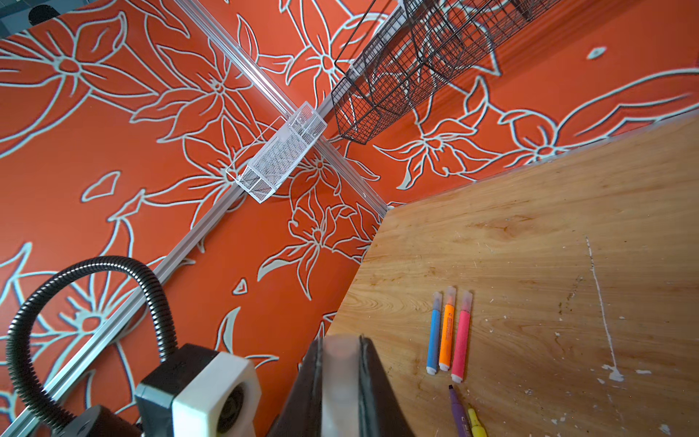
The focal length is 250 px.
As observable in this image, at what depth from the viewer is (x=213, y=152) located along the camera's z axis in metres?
0.67

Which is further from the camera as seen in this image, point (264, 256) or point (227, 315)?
point (264, 256)

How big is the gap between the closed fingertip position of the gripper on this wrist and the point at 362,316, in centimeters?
55.4

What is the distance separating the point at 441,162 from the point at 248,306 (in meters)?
0.63

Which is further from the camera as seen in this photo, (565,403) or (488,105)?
(488,105)

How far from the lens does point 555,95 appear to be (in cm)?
44.0

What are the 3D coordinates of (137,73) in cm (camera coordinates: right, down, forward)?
(-50.7, -32.1, 60.7)

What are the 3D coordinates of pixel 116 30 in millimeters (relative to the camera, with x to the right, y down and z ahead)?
(-552, -418, 601)

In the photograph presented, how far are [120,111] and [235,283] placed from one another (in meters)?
0.47

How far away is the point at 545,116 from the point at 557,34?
13.4cm

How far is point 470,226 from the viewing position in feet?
1.75

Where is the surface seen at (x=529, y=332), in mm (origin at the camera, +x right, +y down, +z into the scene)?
(251, 152, 326)

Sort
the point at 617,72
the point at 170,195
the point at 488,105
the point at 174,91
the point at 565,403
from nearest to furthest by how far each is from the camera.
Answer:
the point at 565,403
the point at 617,72
the point at 488,105
the point at 170,195
the point at 174,91

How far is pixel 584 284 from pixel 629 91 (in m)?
0.31

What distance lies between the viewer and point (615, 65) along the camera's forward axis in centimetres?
37.8

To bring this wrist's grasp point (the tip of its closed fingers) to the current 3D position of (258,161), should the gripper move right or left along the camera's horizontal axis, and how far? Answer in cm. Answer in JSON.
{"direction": "left", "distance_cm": 18.9}

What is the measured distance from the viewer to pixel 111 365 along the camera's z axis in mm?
489

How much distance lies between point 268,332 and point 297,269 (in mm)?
171

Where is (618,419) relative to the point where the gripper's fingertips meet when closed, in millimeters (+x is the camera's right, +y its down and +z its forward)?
(262, 133, 136)

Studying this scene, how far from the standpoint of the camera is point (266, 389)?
625 millimetres

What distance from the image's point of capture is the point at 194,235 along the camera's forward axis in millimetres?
589

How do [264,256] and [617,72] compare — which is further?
[264,256]

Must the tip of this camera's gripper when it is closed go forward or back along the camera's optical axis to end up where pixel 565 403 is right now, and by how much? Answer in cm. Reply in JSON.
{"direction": "forward", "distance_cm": 16.7}

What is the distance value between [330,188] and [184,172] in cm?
42.2

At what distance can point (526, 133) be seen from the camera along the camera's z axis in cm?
50.8

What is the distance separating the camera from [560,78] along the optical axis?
0.42 meters

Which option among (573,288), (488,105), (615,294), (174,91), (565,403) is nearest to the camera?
(565,403)
